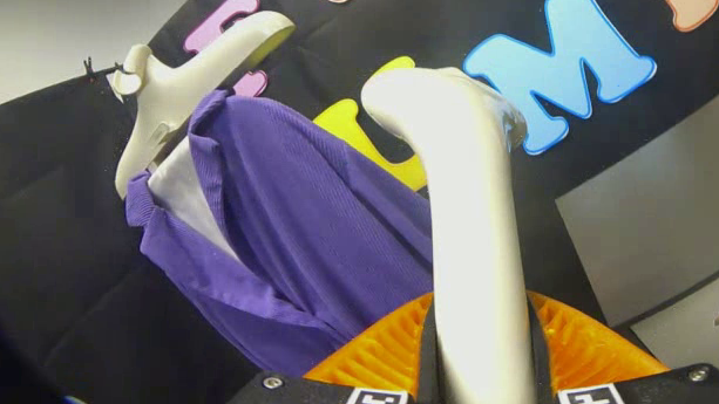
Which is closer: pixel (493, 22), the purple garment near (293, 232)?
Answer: the purple garment near (293, 232)
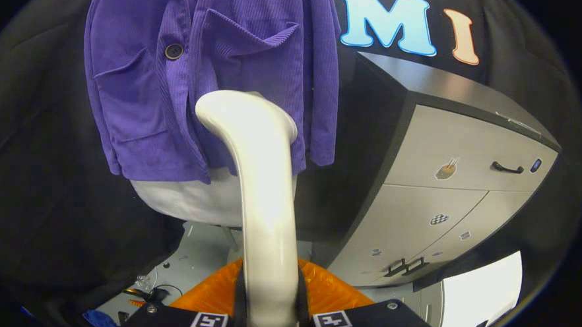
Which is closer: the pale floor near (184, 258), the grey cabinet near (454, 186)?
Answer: the grey cabinet
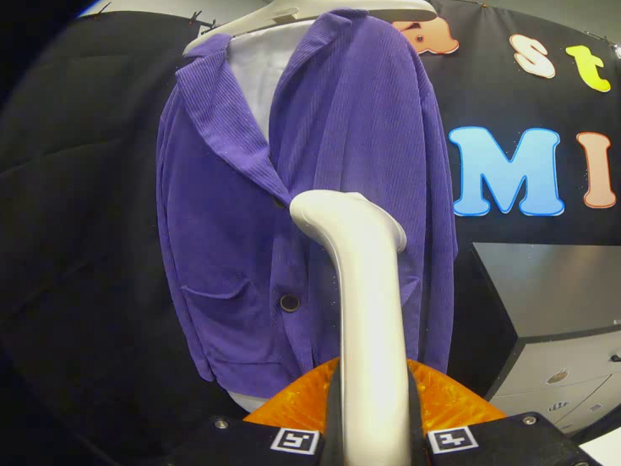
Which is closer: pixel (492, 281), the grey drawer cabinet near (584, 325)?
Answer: the grey drawer cabinet near (584, 325)
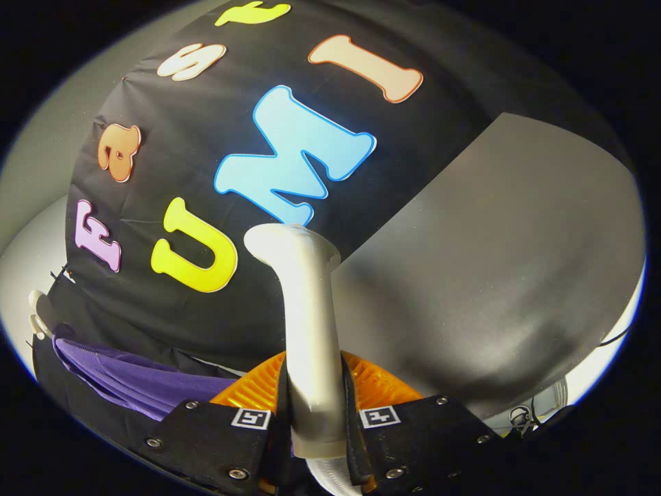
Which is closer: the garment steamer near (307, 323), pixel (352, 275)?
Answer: the garment steamer near (307, 323)
